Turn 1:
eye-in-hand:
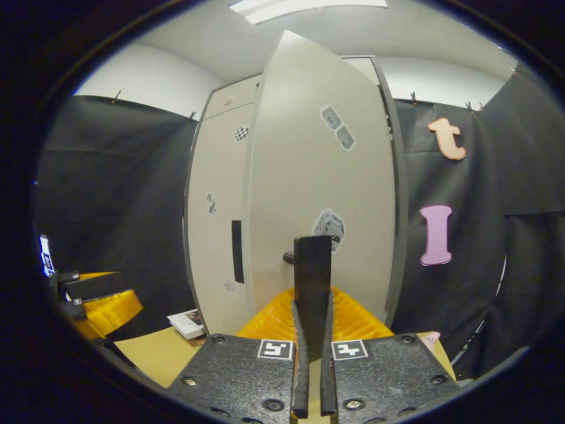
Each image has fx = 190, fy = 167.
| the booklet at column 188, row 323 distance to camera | 56 cm |
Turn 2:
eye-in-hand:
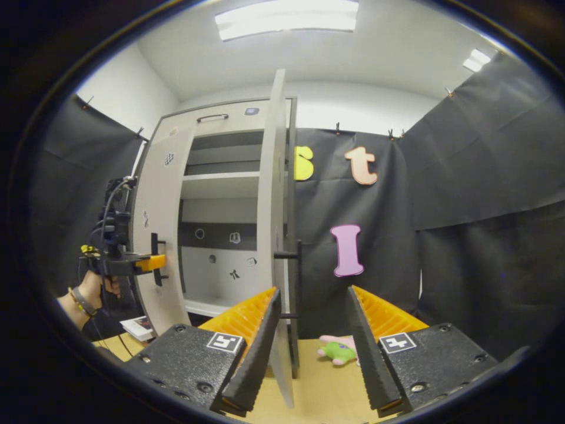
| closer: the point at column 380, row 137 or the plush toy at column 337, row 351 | the plush toy at column 337, row 351 |
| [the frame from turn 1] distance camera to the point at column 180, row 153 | 109 cm |
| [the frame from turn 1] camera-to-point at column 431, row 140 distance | 68 cm |
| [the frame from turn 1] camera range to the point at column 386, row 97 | 28 cm |
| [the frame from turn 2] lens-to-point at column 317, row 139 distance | 116 cm |
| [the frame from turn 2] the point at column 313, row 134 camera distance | 117 cm |
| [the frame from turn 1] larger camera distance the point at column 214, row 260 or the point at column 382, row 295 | the point at column 214, row 260 |
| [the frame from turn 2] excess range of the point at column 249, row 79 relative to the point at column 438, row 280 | 94 cm |
